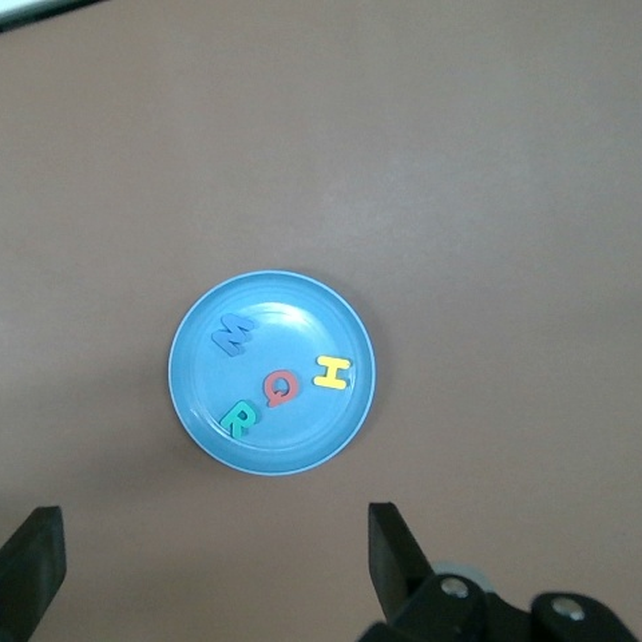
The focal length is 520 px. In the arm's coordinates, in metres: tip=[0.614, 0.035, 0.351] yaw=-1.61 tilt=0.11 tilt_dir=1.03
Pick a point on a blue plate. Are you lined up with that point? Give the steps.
Blue plate: pixel (270, 360)
Where the gripper would land: (273, 361)
Gap right in the image ≈ -0.002 m
Gap up in the image ≈ 0.001 m
Image right, in the arm's axes = (cos(yaw), sin(yaw)) = (cos(-1.61), sin(-1.61)) = (-0.039, -0.999)
Image up, in the arm's axes = (-sin(yaw), cos(yaw)) = (0.999, -0.039)
Move = gap right × image right + gap up × image up = -0.002 × (-0.039, -0.999) + 0.001 × (0.999, -0.039) = (0.001, 0.002) m
Target = tip + move = (0.614, 0.035) + (0.001, 0.002) = (0.615, 0.037) m
Length of the move = √(0.001² + 0.002²) = 0.002 m
Lined up (within 0.02 m)? 0.002 < 0.02, so yes
